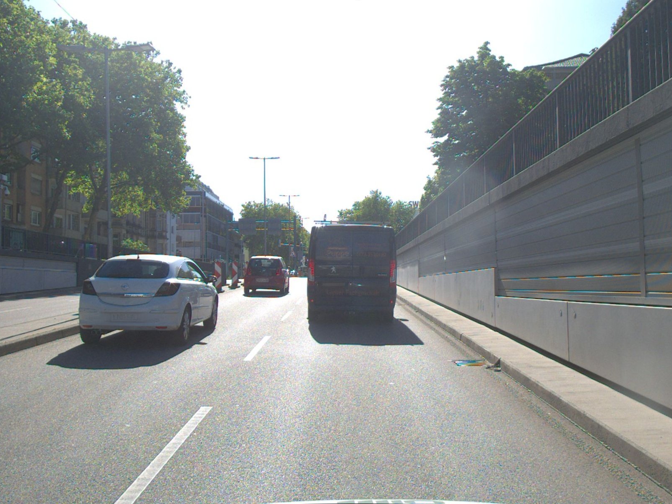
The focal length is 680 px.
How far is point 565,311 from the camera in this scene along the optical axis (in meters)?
8.54

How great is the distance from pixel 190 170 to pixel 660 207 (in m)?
61.0

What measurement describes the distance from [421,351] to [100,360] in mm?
4843

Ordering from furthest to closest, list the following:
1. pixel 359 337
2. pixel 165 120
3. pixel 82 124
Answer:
pixel 165 120, pixel 82 124, pixel 359 337

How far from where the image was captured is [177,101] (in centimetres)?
6211

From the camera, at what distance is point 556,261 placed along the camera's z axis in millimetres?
9124

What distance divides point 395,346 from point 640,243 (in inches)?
209

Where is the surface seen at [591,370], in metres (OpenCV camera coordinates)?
(3.04, 1.34, 7.99)

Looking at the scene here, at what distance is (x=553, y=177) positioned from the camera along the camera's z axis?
359 inches

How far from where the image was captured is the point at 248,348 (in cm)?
1103

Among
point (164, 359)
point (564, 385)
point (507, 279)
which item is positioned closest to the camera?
point (564, 385)

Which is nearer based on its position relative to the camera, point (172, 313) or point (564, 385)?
point (564, 385)

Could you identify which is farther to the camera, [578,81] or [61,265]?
[61,265]

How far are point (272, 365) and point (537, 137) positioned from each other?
536 centimetres

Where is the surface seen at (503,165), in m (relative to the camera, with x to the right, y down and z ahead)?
(3.22, -1.58, 12.95)

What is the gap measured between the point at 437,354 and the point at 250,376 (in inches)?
130

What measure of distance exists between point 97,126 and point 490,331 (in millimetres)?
40242

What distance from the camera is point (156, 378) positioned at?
829 cm

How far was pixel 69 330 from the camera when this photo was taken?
477 inches

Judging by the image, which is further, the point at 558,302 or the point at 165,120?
the point at 165,120

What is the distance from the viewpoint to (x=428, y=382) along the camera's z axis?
797 centimetres

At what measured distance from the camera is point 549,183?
938 cm

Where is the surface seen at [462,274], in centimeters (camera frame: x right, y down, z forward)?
(297, 50, 1580)
